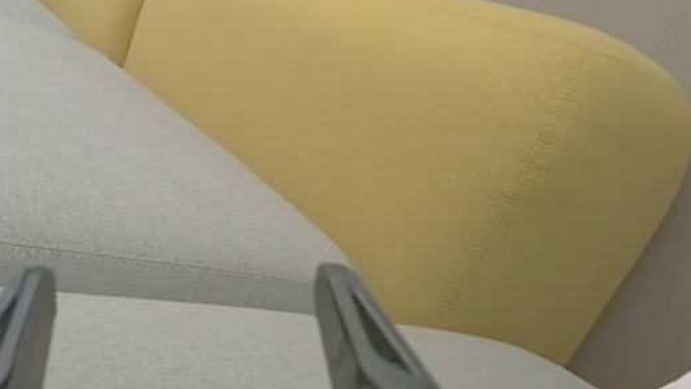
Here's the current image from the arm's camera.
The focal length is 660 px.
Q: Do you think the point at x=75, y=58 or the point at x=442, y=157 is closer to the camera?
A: The point at x=442, y=157.
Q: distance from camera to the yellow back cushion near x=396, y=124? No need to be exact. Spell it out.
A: Eighty-six centimetres.
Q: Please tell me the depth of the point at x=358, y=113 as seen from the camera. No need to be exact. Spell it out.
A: Ninety-two centimetres.
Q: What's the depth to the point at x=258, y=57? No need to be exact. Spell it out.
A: One hundred twelve centimetres.
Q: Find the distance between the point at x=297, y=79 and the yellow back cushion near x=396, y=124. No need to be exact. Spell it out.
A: Twenty-three centimetres.
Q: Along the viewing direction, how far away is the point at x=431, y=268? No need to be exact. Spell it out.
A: Seventy-nine centimetres.
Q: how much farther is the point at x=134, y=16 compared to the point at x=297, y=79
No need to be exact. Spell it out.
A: Fifty-five centimetres.
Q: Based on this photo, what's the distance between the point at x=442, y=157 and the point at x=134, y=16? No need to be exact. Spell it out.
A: One hundred seven centimetres.
